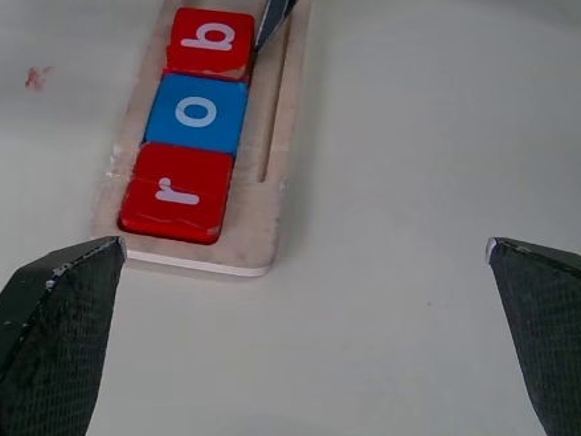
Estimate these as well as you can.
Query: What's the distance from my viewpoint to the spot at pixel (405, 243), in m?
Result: 0.175 metres
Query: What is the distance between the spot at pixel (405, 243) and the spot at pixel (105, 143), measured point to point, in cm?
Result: 10.7 centimetres
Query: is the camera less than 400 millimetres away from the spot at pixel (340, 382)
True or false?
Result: true
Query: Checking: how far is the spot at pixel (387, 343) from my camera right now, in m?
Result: 0.159 metres
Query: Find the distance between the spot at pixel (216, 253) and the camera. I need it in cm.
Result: 16.1 centimetres
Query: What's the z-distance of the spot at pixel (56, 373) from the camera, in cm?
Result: 6.8 centimetres
